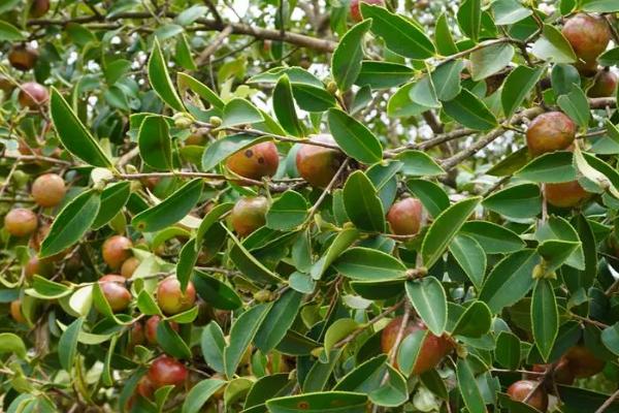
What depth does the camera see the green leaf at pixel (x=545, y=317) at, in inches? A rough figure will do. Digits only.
29
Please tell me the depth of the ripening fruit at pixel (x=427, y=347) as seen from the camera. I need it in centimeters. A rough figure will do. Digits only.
74
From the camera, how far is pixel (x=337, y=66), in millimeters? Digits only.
796
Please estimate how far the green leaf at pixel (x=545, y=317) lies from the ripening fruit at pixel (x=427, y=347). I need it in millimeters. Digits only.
74
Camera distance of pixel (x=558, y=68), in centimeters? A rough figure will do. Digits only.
81
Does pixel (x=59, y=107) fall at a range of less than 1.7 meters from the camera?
yep
